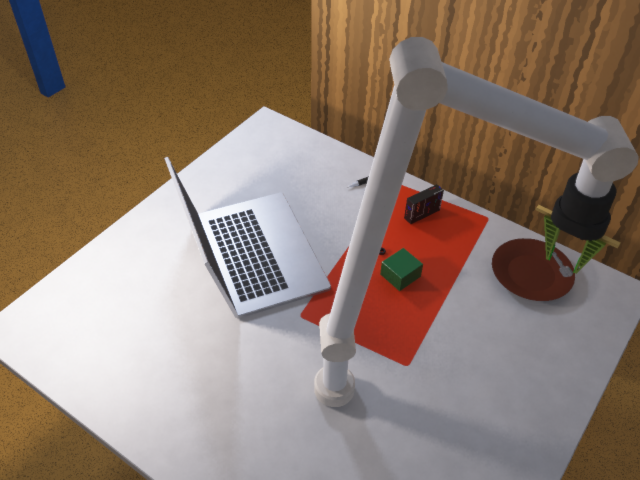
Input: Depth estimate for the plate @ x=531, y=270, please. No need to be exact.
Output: It's roughly 1.6 m from the lens.
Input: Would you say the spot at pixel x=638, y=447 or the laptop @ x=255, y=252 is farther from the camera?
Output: The spot at pixel x=638, y=447 is further away.
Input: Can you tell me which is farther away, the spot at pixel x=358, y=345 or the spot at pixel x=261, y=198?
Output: The spot at pixel x=261, y=198 is the farther one.
